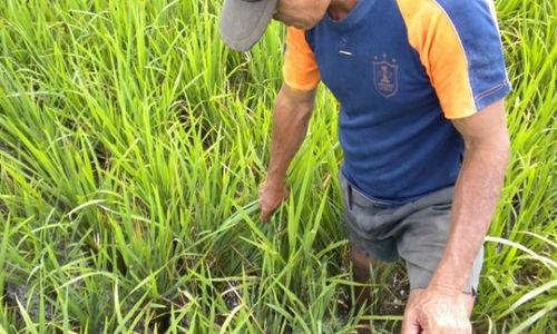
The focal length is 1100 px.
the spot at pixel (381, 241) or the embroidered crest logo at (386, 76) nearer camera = embroidered crest logo at (386, 76)
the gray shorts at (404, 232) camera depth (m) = 2.80
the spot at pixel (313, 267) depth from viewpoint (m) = 3.05
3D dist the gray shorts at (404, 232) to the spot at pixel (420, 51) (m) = 0.62
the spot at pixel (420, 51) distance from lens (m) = 2.32
